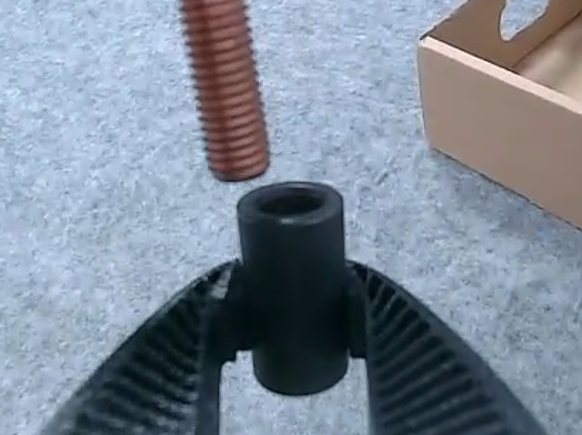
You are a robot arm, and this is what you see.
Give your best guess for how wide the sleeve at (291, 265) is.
0.8 inches.

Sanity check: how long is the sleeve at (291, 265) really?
1.6 inches.

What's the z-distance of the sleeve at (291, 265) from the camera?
4.6 inches.

